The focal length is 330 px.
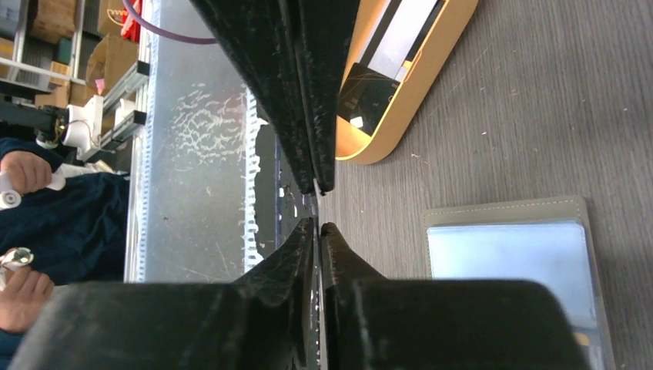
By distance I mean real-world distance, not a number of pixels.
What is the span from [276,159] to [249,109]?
99 mm

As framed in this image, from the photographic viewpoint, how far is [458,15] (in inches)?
9.60

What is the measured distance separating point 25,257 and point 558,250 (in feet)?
3.022

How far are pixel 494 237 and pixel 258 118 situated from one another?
320mm

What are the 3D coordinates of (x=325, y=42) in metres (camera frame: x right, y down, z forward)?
(0.001, -0.037, 0.084)

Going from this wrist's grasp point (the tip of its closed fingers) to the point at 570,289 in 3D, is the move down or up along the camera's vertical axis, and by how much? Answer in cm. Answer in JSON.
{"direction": "down", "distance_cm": 4.0}

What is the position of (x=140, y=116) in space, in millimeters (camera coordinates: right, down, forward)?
(-394, -158, 715)

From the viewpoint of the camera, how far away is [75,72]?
3.069 meters

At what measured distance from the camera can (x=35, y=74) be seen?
2.951 meters

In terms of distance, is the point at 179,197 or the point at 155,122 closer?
the point at 179,197

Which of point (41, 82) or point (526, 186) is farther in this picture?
point (41, 82)

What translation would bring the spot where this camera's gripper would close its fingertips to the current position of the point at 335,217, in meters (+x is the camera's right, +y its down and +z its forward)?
(0.016, 0.011, 0.189)

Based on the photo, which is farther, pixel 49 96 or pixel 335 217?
pixel 49 96

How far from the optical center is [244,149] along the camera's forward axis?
45.3 centimetres

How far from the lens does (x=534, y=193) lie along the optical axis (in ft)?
0.726

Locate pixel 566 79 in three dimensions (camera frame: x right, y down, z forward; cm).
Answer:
(15.9, -7.2, 21.5)

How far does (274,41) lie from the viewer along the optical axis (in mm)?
82

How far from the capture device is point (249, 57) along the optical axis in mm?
83

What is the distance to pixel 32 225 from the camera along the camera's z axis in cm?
83.7

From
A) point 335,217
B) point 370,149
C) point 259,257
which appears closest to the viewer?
point 370,149

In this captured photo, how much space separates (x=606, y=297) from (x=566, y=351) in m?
0.219

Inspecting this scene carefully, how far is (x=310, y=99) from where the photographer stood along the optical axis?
0.311 feet

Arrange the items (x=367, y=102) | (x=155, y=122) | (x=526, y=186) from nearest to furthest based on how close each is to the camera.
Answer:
(x=526, y=186)
(x=367, y=102)
(x=155, y=122)

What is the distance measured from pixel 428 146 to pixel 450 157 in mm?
21

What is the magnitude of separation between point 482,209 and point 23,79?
3997 mm

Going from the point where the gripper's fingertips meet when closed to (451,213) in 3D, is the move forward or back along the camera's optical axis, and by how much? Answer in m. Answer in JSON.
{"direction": "forward", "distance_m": 0.096}

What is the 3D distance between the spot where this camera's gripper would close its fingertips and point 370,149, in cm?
14.0
